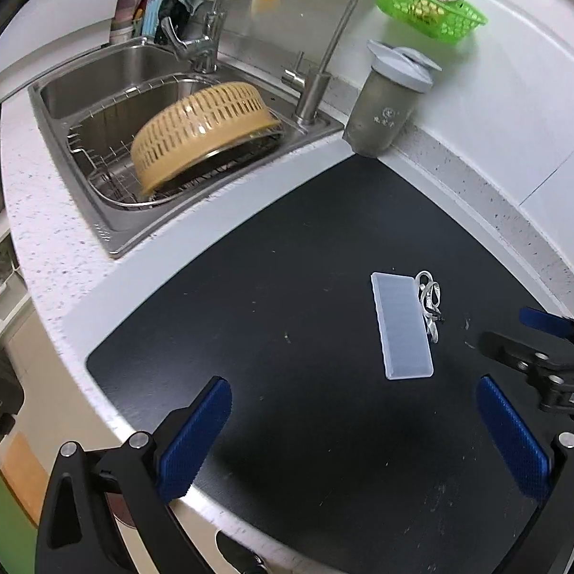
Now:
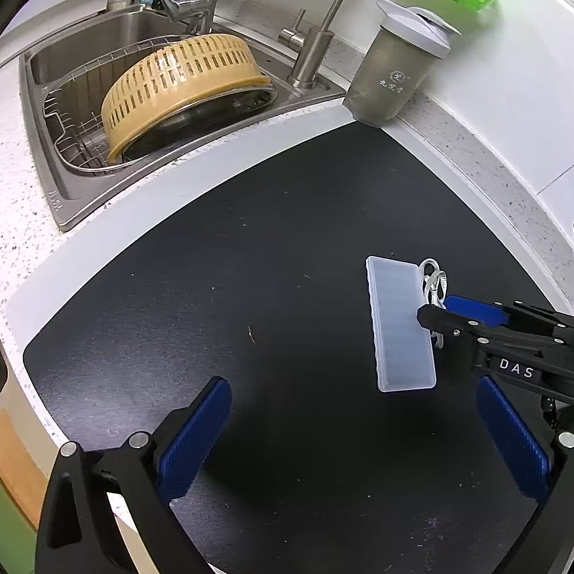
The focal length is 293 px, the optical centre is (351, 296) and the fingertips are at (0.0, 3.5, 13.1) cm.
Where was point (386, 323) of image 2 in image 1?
[390, 325]
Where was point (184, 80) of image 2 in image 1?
[211, 129]
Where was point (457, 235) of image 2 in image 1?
[449, 249]
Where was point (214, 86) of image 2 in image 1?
[237, 133]
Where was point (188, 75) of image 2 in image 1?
[213, 124]
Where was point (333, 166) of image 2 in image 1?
[340, 197]
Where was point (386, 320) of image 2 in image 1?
[390, 322]
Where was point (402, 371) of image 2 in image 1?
[405, 363]
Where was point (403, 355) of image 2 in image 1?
[405, 350]
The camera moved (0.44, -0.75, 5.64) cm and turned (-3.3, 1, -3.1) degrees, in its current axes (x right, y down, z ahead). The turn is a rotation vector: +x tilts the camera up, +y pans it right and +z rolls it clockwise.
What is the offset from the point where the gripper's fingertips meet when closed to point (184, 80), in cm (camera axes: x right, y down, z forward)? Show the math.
In image 1: (211, 129)
Lens distortion: too large to triangulate
Depth ≈ 16.7 cm
Right of the camera ≈ -14.2 cm
Down from the camera ≈ -18.3 cm
Offset = (right, down, depth) − fingertips = (-14.2, -18.3, 16.7) − (0.0, 3.5, 13.1) = (-14.2, -21.8, 3.6) cm
Between the fingers? no
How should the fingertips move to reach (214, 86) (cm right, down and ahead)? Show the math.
In image 1: (237, 133)
Lens distortion: too large to triangulate
Depth ≈ 18.2 cm
Right of the camera ≈ -11.7 cm
Down from the camera ≈ -17.9 cm
Offset = (right, down, depth) − fingertips = (-11.7, -17.9, 18.2) − (0.0, 3.5, 13.1) = (-11.7, -21.4, 5.1) cm
Between the fingers? no
